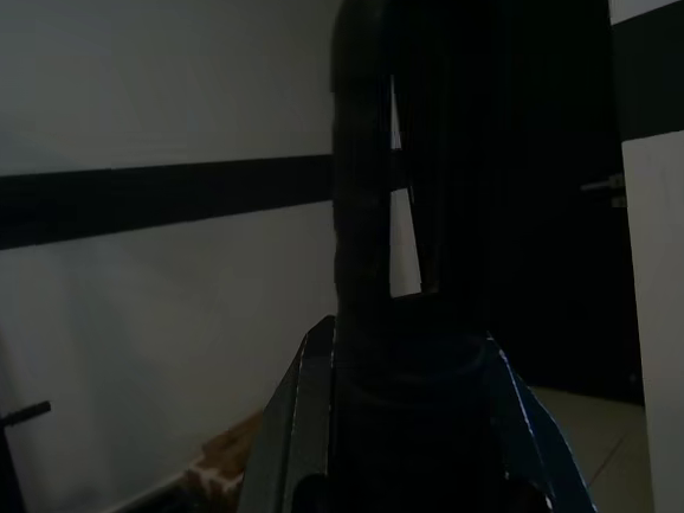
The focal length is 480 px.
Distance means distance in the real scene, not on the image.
The distance of pixel (336, 348) from pixel (516, 508) is about 32 mm.
The distance from pixel (272, 410) to pixel (355, 399) is 14 mm.
From the viewpoint of this photo, pixel (355, 399) is 68 mm away.
Along the camera's viewing axis, pixel (349, 389) is 69 mm out.
From the look of it, pixel (272, 410) is 73 mm from the camera.
